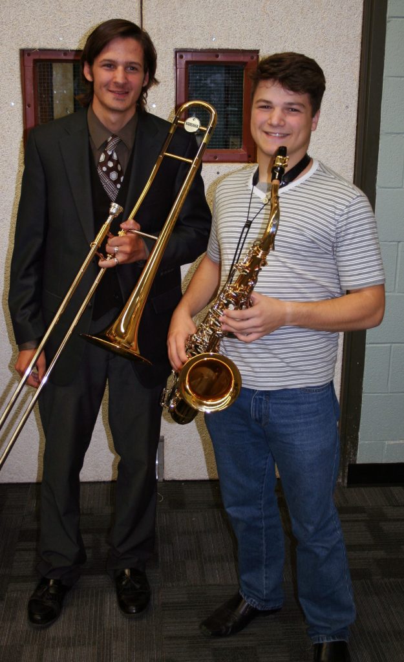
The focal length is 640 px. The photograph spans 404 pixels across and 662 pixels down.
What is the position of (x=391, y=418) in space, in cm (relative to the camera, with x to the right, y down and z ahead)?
(95, 44, 320)

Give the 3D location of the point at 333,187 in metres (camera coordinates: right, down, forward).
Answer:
(0.35, -0.38, 1.71)

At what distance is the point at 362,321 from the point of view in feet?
5.65

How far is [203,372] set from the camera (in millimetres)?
1888

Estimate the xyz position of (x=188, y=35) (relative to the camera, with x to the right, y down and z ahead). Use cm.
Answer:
(-6, -129, 278)

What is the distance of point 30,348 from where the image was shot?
7.19ft

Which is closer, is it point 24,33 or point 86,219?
point 86,219

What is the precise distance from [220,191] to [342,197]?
41 cm

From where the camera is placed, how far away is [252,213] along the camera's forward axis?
1817 mm

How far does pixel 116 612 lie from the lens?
229 centimetres

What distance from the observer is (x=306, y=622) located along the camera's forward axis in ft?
7.18

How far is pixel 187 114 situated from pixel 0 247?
1.05 m

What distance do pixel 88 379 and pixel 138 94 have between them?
98 cm

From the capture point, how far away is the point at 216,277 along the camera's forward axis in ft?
6.88

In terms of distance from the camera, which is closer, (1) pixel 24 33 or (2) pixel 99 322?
(2) pixel 99 322

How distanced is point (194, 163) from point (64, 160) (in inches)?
16.7

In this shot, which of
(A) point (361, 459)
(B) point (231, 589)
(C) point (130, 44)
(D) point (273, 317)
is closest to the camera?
(D) point (273, 317)

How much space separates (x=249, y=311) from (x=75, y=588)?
1420 mm

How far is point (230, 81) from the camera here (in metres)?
2.87

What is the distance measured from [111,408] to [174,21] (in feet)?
5.59

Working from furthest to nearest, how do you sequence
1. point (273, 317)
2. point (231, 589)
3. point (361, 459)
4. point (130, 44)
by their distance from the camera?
1. point (361, 459)
2. point (231, 589)
3. point (130, 44)
4. point (273, 317)

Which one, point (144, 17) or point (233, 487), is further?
point (144, 17)

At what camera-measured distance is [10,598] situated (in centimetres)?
235
